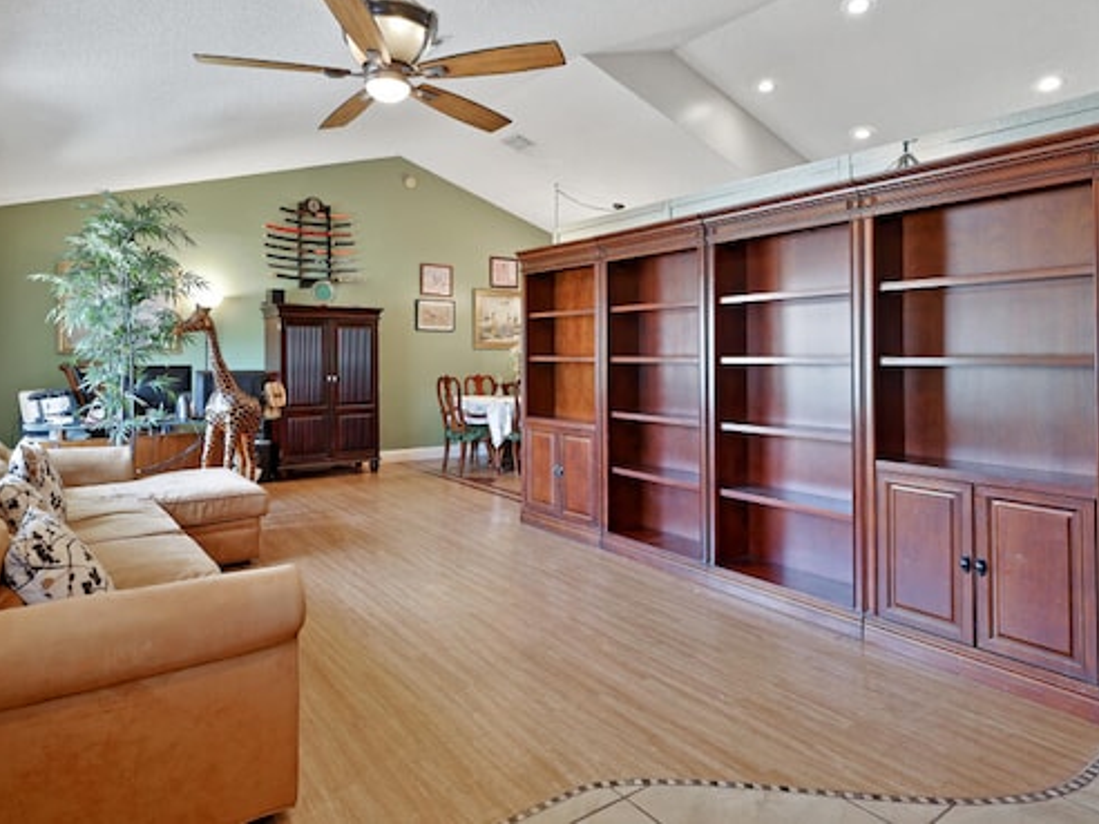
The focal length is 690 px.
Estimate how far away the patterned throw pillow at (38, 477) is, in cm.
312.3
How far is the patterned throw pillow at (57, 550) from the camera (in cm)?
186.3
